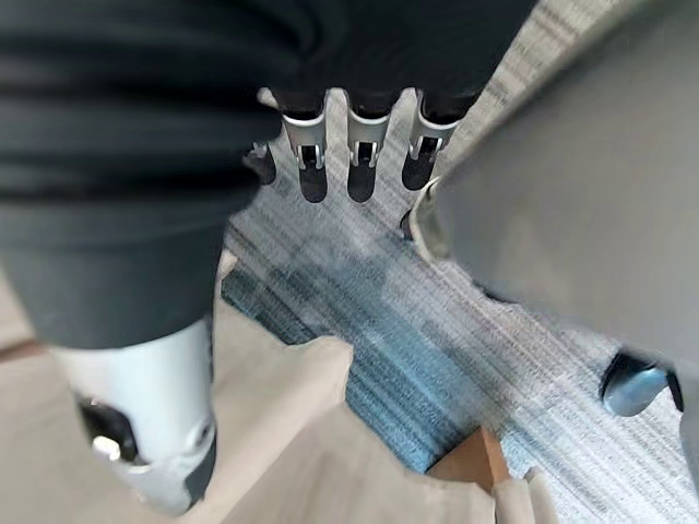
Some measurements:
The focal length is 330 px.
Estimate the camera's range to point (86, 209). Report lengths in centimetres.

About 4.5 centimetres

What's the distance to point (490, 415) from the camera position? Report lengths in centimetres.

About 56.0 centimetres

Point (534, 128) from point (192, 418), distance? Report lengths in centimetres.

About 11.0 centimetres

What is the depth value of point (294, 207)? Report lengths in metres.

About 0.578 metres

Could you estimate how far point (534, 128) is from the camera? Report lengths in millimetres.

About 88 millimetres

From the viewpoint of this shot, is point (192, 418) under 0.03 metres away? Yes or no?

No

